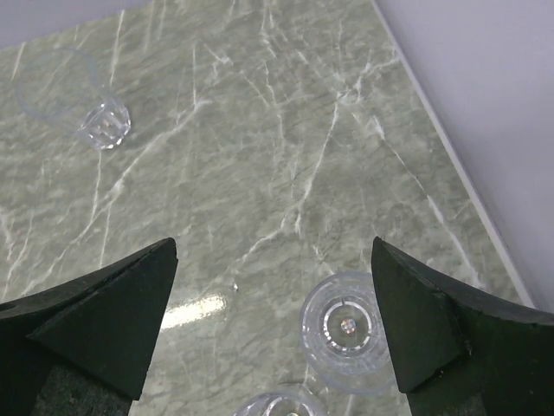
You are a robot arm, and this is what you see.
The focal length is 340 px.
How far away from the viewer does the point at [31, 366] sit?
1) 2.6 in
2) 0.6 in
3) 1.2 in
1) 2.6 in
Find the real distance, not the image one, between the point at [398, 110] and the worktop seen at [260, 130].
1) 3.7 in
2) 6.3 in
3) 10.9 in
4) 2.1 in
2) 6.3 in
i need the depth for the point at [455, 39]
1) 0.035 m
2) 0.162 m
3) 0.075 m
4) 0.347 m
4) 0.347 m
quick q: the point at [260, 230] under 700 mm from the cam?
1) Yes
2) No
1) Yes
